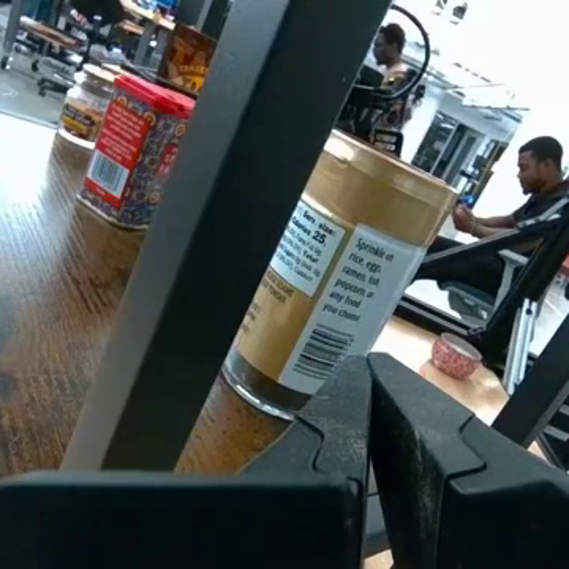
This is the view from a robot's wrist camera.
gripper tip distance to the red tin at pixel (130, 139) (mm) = 255
